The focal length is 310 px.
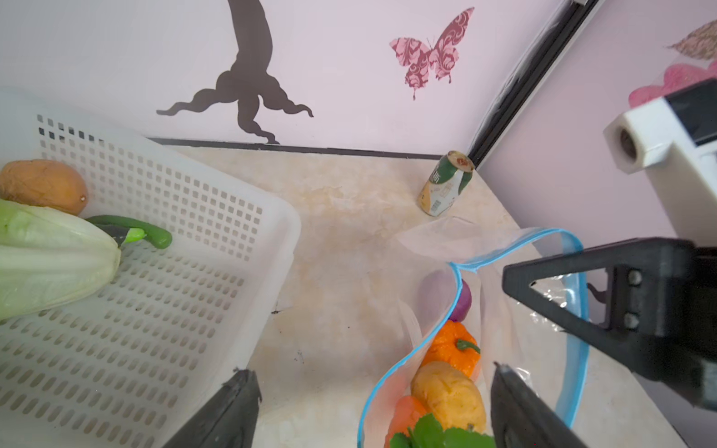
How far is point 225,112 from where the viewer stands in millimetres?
533

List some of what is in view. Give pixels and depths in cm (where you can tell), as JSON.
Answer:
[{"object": "eggplant", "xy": [128, 232], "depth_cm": 34.9}, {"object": "purple onion", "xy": [460, 301]}, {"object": "potato", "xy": [449, 397], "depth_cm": 28.3}, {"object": "pumpkin", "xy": [449, 348], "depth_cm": 37.2}, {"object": "carrot", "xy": [404, 419]}]

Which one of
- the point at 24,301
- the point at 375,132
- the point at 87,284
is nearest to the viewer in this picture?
the point at 24,301

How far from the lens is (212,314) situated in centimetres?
35.8

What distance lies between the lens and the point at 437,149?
812mm

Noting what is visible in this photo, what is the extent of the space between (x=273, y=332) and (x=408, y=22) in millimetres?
528

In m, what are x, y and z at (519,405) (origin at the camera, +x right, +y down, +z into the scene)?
(0.041, 0.043, 0.077)

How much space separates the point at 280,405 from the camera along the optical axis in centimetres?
32.4

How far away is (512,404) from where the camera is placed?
8.1 cm

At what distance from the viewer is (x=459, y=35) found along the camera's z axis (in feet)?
1.942

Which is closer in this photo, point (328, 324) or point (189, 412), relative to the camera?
point (189, 412)

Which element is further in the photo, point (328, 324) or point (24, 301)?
point (328, 324)

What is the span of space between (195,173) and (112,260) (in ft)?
0.360

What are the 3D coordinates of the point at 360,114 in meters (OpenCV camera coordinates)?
(0.005, -0.220, 0.643)

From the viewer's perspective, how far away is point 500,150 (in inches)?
31.47

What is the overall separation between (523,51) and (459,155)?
1.124ft

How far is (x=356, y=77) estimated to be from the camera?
1.903 ft

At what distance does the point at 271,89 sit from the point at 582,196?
0.661 metres
